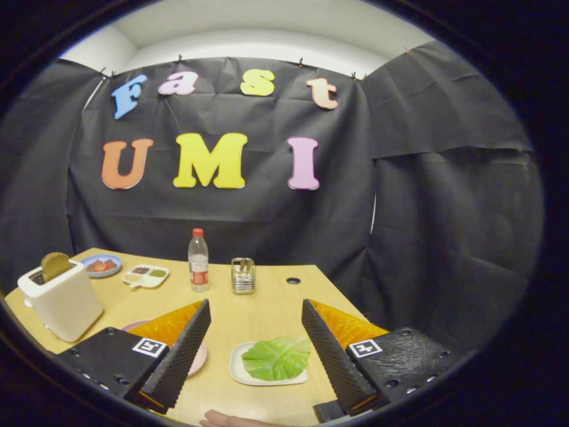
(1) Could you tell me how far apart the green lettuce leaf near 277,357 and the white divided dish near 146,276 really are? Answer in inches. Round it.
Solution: That's roughly 21 inches.
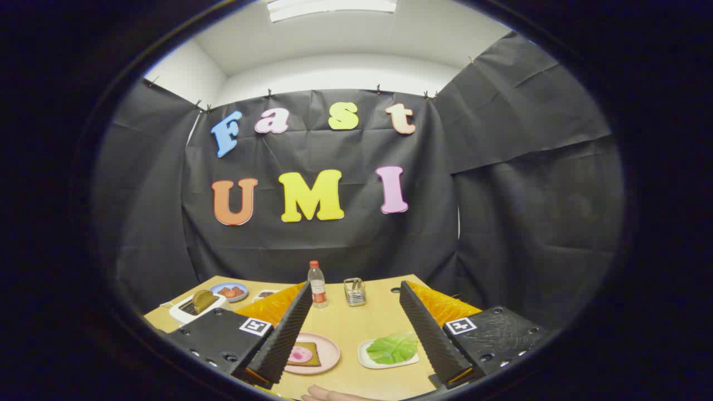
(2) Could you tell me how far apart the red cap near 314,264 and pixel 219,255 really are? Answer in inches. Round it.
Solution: That's roughly 30 inches.
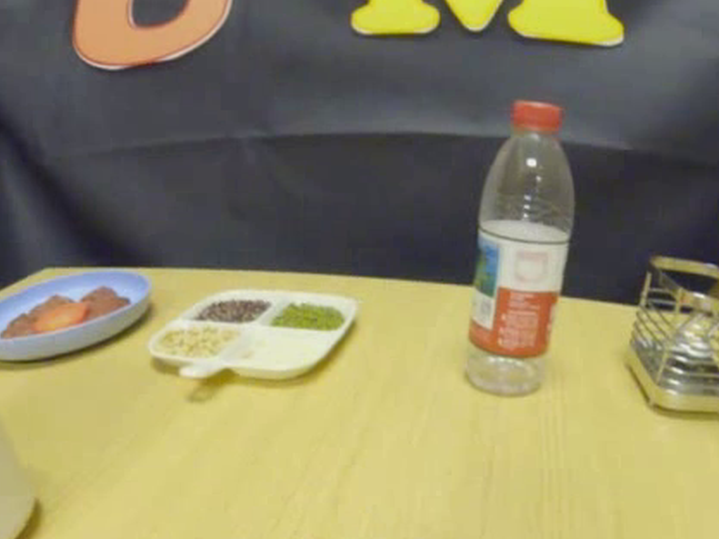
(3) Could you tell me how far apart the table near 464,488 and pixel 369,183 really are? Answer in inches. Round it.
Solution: That's roughly 21 inches.
